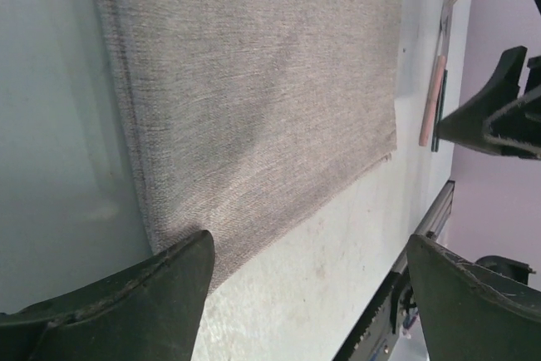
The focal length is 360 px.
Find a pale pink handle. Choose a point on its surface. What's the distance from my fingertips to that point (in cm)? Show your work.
Where the fingertips would meet: pixel (306, 243), depth ~ 14.9 cm
Pale pink handle: pixel (436, 78), depth ~ 45.3 cm
Ahead = object depth - fingertip depth = 45.3 - 14.9 = 30.4 cm
Right of the fingertips ~ 16.3 cm
Down from the fingertips ~ -17.4 cm
Total distance = sqrt(ahead**2 + right**2 + down**2) = sqrt(30.4**2 + 16.3**2 + (-17.4)**2) = 38.6 cm
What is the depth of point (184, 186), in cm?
13.8
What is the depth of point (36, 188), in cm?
9.7
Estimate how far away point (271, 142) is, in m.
0.181
